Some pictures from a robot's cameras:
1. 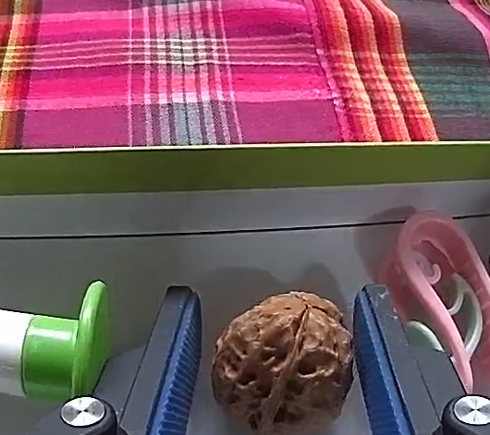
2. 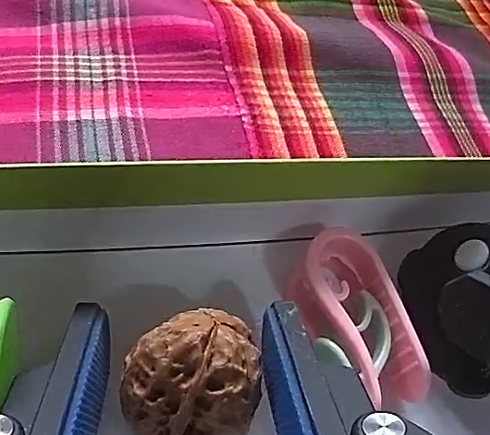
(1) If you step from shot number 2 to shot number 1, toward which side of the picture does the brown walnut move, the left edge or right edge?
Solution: right edge
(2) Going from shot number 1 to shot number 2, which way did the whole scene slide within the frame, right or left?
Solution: left
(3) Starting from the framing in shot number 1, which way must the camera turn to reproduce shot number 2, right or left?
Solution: right
